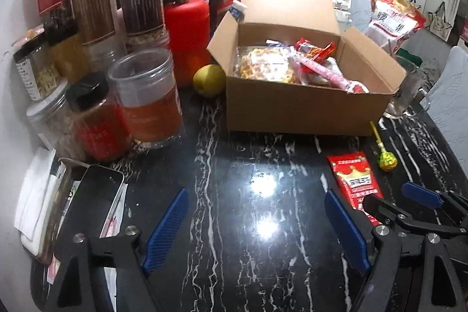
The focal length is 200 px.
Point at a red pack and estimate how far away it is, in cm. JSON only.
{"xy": [353, 173], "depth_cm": 23.5}
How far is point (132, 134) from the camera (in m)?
0.235
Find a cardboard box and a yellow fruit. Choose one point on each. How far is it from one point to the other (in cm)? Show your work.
Cardboard box: pixel (289, 4), depth ≈ 39.7 cm
Yellow fruit: pixel (209, 79), depth ≈ 30.1 cm
Difference across the image ≈ 26.6 cm
Depth difference = 39.7 − 30.1 = 9.6 cm
Total distance = √(difference across the image² + depth difference²) = √(26.6² + 9.6²) = 28.3 cm
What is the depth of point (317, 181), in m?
0.234
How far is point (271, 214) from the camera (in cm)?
20.3
